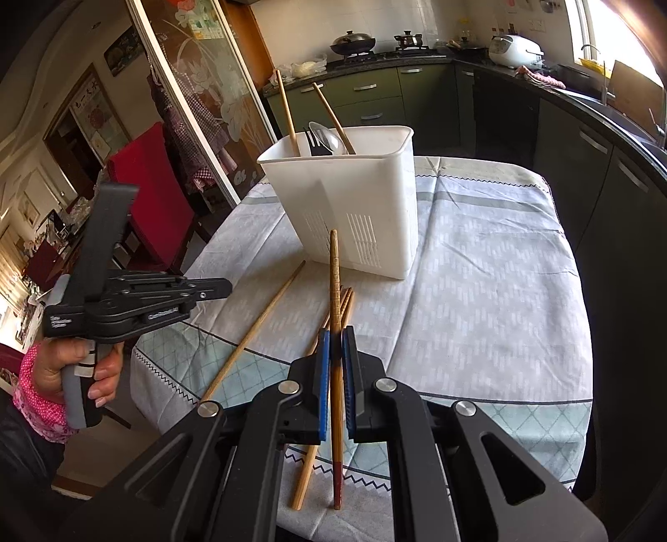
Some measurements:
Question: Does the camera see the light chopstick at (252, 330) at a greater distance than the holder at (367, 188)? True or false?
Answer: True

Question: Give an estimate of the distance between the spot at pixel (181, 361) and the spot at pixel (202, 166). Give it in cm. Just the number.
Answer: 112.0

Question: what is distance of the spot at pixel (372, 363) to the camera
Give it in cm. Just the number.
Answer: 9.4

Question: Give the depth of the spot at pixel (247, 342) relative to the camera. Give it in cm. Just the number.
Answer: 29.0

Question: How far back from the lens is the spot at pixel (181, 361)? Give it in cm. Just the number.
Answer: 29.7

